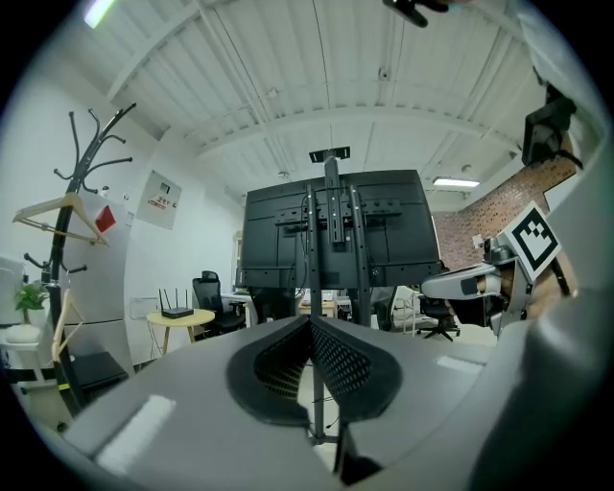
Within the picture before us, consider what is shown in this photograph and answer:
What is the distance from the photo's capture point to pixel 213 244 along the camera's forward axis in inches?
87.54

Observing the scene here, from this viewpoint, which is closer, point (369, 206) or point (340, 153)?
point (369, 206)

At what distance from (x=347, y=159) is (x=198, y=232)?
2582 millimetres

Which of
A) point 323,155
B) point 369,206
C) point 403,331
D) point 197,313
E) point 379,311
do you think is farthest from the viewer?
point 403,331

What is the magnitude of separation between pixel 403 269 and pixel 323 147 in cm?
207.5

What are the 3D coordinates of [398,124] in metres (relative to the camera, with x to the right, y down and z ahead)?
(1.236, -1.619, 1.363)

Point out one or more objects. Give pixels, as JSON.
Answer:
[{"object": "coat rack", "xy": [82, 173]}]

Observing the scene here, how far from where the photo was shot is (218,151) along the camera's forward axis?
1628 mm

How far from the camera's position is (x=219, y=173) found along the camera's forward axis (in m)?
2.292

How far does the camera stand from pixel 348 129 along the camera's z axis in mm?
1582

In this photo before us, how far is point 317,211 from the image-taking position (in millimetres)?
701

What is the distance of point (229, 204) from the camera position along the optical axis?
8.992ft

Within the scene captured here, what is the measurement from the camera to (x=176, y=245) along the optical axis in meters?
1.419

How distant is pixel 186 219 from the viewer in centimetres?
157.5

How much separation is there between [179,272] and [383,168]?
11.722 feet

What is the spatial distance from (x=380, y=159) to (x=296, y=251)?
7.865 feet

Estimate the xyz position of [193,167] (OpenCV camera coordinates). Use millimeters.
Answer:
(-1595, -1140, 1615)

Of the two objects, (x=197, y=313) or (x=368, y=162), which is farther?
(x=368, y=162)
